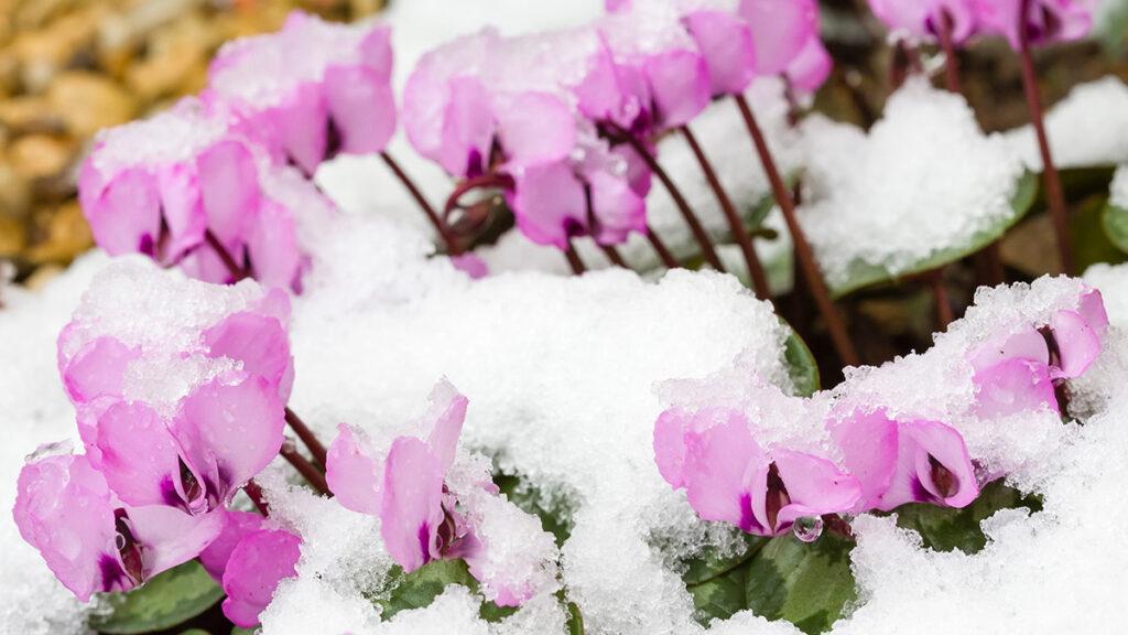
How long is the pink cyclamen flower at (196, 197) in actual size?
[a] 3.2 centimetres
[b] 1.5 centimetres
a
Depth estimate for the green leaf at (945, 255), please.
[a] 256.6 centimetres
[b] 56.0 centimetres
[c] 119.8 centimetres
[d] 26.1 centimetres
d
